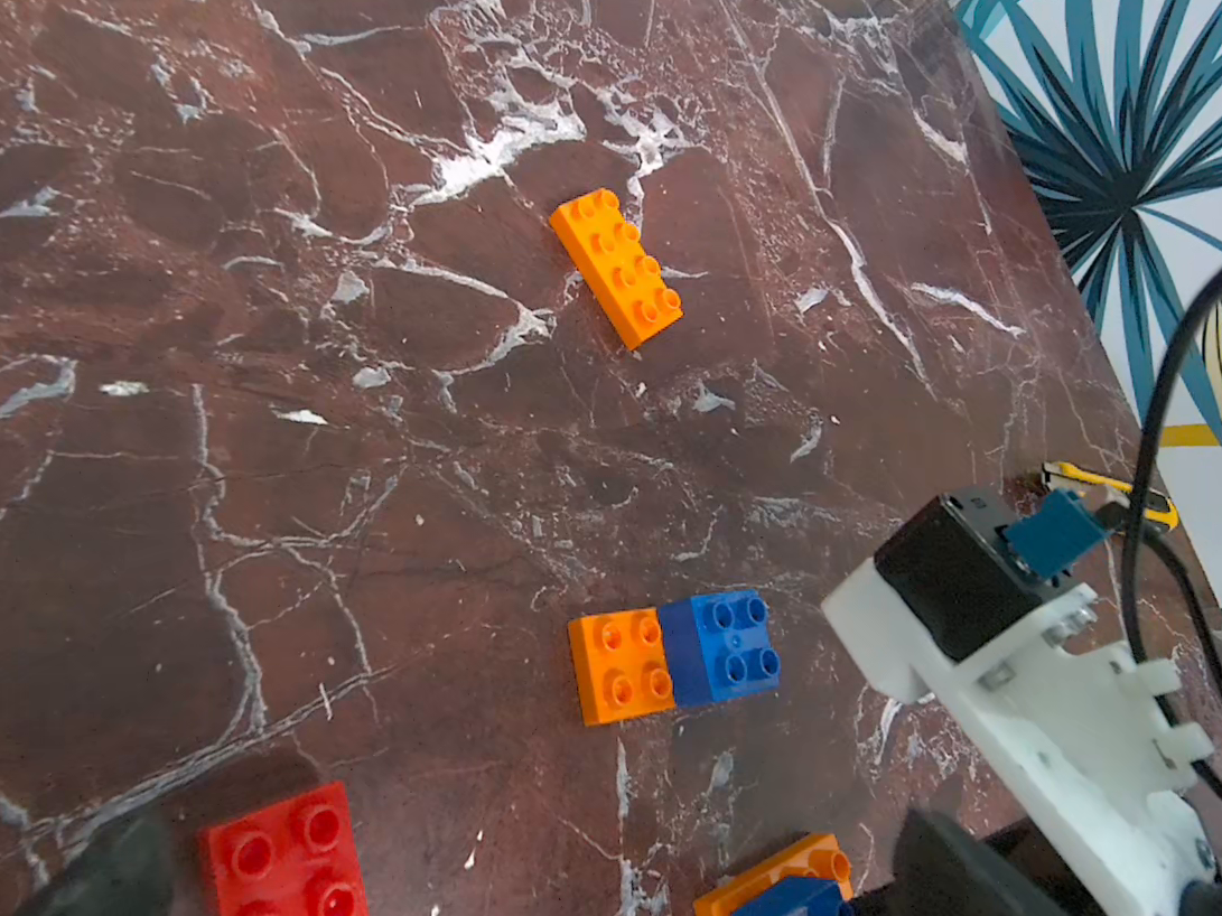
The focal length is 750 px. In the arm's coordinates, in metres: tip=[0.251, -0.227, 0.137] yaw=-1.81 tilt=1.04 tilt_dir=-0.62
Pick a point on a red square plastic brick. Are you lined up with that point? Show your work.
Red square plastic brick: pixel (280, 859)
Spot straight below the gripper: (287, 838)
Offset right in the image ≈ 0.000 m
Offset up in the image ≈ -0.003 m
Image right, in the arm's axes = (cos(yaw), sin(yaw)) = (cos(-1.81), sin(-1.81)) = (-0.237, -0.972)
Image up, in the arm's axes = (-sin(yaw), cos(yaw)) = (0.972, -0.237)
Move = offset right × image right + offset up × image up = 0.000 × (-0.237, -0.972) + (-0.003) × (0.972, -0.237) = (-0.003, 0.001) m
New position = tip + move = (0.251, -0.227) + (-0.003, 0.001) = (0.248, -0.226) m
Length of the move = √((-0.003)² + 0.001²) = 0.003 m
Lined up (within 0.02 m)? 0.003 < 0.02, so yes
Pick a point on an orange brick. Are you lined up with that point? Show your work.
Orange brick: pixel (602, 239)
Spot straight below the gripper: (287, 838)
Offset right in the image ≈ 0.104 m
Offset up in the image ≈ 0.208 m
Image right, in the arm's axes = (cos(yaw), sin(yaw)) = (cos(-1.81), sin(-1.81)) = (-0.237, -0.972)
Image up, in the arm's axes = (-sin(yaw), cos(yaw)) = (0.972, -0.237)
Move = offset right × image right + offset up × image up = 0.104 × (-0.237, -0.972) + 0.208 × (0.972, -0.237) = (0.178, -0.150) m
New position = tip + move = (0.251, -0.227) + (0.178, -0.150) = (0.429, -0.377) m
Length of the move = √(0.178² + (-0.150)²) = 0.233 m
Lined up (within 0.02 m)? 0.233 ≥ 0.02, so no
